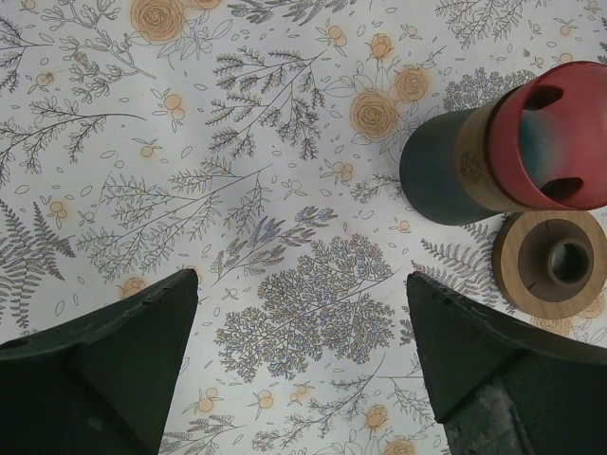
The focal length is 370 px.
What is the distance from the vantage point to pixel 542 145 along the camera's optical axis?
23.5cm

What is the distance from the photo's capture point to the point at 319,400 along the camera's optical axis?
0.984 feet

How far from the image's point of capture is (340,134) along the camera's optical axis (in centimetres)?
29.5

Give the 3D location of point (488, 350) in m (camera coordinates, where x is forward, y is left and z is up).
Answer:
(0.083, -0.042, -0.027)

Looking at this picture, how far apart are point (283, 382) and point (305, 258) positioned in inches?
4.01

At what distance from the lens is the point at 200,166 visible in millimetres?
284

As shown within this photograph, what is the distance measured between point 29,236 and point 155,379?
23.4 cm

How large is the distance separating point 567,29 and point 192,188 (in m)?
0.343

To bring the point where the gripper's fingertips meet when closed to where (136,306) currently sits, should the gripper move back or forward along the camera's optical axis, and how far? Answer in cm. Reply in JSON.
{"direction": "back", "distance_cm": 4.9}

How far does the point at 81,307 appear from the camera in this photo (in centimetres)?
27.8

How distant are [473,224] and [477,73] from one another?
126 mm

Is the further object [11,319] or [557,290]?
[557,290]

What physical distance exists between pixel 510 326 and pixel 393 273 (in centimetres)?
21.6

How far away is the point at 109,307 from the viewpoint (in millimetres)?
100

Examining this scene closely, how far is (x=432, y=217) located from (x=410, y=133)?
7.2 centimetres

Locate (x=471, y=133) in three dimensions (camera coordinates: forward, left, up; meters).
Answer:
(0.211, -0.096, 0.056)

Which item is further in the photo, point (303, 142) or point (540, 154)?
point (303, 142)

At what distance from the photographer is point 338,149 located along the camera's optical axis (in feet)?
0.970

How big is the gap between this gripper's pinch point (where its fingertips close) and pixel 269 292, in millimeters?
149

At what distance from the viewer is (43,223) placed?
0.273 metres

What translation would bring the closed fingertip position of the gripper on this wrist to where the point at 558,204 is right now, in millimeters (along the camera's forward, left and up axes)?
(30, -126, 32)

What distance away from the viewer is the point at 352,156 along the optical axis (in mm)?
297

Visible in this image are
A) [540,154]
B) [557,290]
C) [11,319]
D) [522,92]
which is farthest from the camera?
[557,290]

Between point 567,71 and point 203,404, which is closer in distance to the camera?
point 567,71

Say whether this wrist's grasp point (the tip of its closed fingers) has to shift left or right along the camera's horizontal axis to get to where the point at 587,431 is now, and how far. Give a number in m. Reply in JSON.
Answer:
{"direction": "right", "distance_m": 0.046}

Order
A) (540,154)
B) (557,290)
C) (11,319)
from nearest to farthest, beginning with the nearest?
(540,154), (11,319), (557,290)

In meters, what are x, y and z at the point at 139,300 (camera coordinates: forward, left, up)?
(0.106, 0.048, -0.020)
